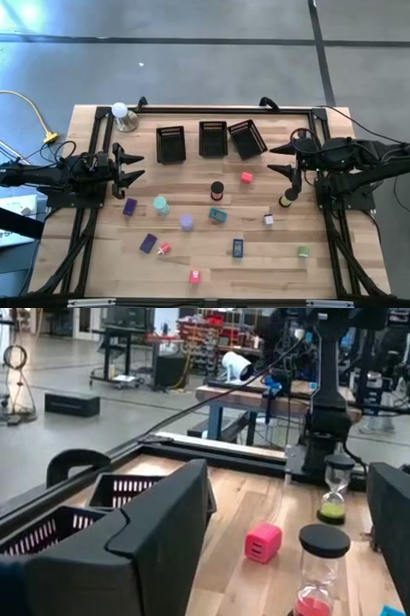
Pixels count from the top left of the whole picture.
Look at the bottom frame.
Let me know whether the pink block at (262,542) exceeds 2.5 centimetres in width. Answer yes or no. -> yes
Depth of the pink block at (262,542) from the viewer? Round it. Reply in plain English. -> From the viewpoint of this photo, the pink block at (262,542) is 47 centimetres away.
